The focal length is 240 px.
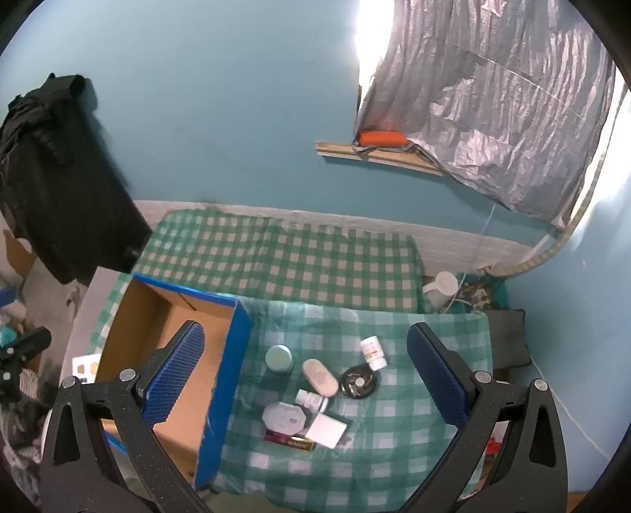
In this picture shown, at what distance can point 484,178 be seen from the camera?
22.69 inches

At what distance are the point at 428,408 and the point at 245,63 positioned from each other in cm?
89.3

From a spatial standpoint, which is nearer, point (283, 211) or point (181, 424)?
point (181, 424)

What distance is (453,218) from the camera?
82.7cm

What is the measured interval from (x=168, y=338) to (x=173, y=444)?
0.214 m

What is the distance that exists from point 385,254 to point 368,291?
0.173 m

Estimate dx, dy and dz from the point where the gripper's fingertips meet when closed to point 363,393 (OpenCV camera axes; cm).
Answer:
(9.2, 18.3, 20.6)

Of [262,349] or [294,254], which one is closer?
[262,349]

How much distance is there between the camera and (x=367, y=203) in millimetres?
866

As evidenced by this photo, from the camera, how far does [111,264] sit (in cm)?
98.4

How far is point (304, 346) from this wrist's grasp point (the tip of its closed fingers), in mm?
305

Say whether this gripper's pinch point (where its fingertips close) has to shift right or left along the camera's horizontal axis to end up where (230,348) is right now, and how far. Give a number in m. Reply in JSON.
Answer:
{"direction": "left", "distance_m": 0.109}

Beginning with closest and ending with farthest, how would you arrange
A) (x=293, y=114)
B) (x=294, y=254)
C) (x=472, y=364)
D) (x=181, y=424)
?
(x=181, y=424) < (x=472, y=364) < (x=293, y=114) < (x=294, y=254)

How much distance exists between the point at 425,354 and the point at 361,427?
13.38 inches

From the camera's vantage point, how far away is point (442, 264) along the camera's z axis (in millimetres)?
1079

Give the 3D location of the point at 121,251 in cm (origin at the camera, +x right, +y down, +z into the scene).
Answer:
(-100.0, -2.3, 104.5)

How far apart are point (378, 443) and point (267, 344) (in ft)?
0.875

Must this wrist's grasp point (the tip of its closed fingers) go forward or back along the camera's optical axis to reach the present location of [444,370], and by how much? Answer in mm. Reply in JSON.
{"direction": "back", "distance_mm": 57}

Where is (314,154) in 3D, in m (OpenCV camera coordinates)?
(0.029, -0.322, 0.733)

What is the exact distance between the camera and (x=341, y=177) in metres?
0.791

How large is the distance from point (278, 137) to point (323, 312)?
1.812 ft

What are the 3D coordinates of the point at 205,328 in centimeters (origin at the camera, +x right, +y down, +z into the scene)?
(-19.2, 13.9, 42.4)

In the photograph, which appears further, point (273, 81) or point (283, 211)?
point (283, 211)

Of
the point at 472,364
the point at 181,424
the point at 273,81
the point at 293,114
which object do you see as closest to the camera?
the point at 181,424

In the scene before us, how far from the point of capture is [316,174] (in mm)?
799

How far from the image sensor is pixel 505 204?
597mm

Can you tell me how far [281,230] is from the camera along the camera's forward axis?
957mm
